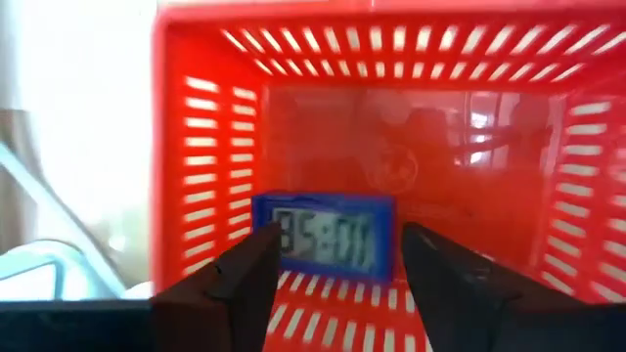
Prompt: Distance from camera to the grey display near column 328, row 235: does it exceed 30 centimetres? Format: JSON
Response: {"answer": false}

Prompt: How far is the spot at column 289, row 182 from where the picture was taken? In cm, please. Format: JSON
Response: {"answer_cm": 15.3}

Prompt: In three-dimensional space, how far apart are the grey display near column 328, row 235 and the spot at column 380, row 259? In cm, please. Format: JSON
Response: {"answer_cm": 2.4}

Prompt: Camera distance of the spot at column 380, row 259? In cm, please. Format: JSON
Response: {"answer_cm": 13.0}

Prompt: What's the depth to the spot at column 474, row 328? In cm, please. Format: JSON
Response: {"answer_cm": 6.7}

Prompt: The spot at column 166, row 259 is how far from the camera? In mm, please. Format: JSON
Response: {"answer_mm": 109}

